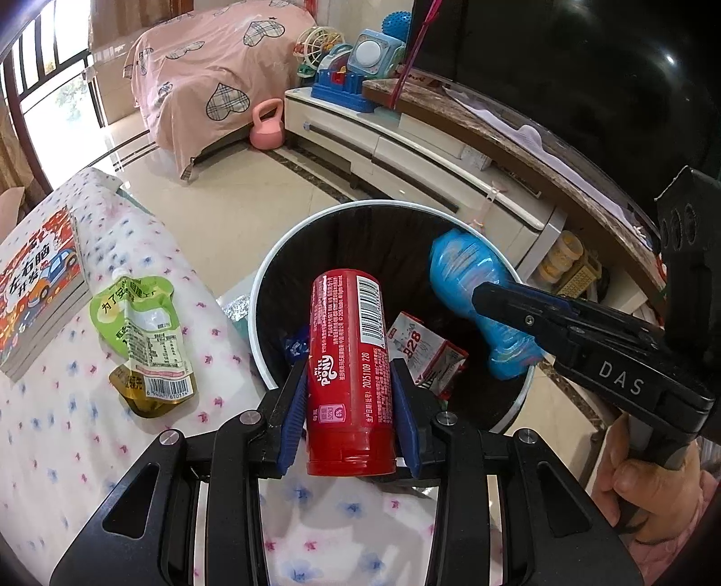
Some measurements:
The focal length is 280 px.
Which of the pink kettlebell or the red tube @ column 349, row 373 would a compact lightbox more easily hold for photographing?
the red tube
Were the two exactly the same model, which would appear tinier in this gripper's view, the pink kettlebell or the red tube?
the pink kettlebell
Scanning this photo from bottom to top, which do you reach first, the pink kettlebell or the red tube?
the red tube
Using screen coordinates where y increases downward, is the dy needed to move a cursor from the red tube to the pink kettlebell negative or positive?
negative
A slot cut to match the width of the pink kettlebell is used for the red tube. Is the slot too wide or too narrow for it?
too wide
